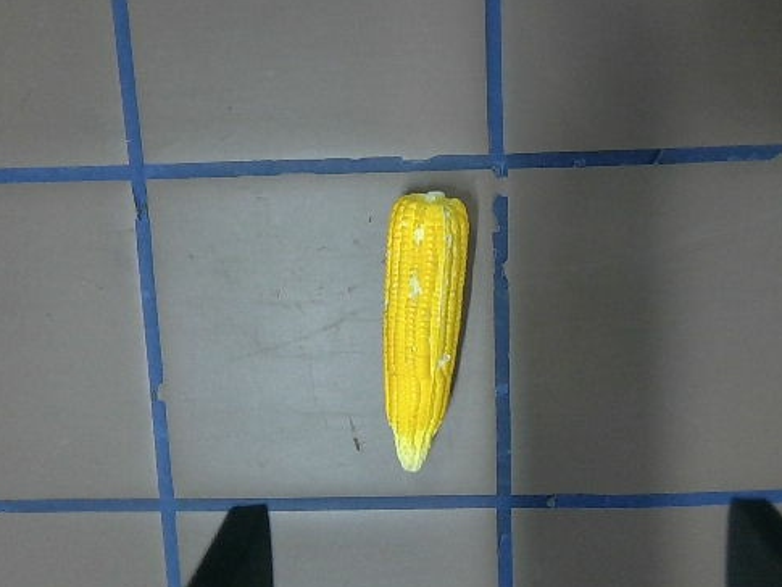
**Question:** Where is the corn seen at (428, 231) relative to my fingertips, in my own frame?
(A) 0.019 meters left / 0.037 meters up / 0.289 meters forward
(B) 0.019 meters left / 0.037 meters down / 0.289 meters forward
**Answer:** A

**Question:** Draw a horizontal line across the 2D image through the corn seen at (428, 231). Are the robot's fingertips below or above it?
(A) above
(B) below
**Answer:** B

